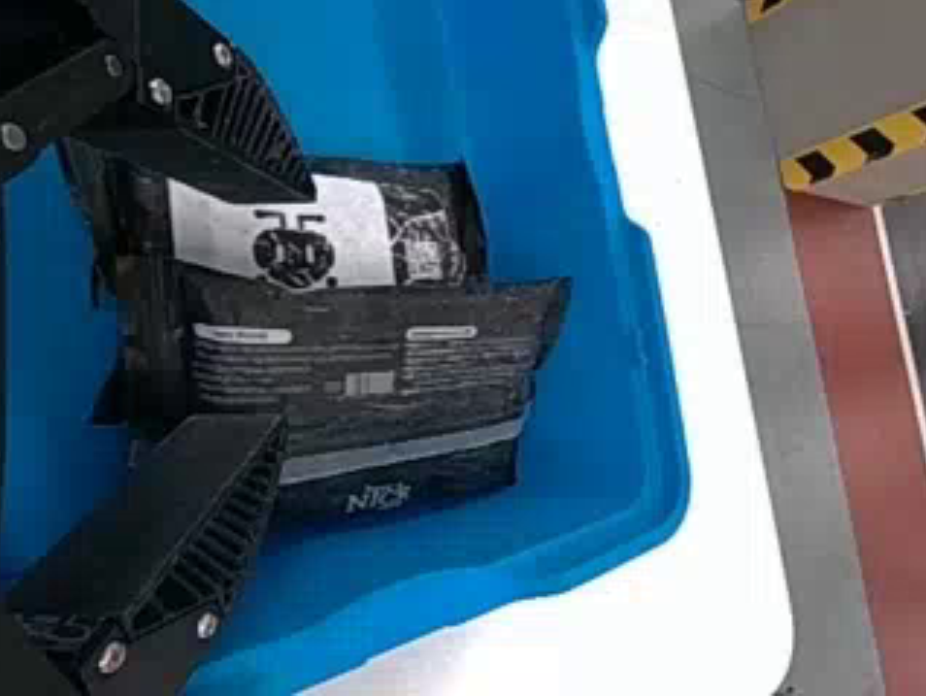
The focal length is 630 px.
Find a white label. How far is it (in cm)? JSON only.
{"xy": [324, 237], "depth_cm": 20.2}
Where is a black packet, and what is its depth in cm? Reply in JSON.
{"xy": [394, 368], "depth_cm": 18.9}
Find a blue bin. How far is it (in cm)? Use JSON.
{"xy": [414, 77], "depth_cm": 28.4}
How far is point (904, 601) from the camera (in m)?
2.295
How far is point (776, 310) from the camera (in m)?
2.028
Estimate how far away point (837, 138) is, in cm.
207.5
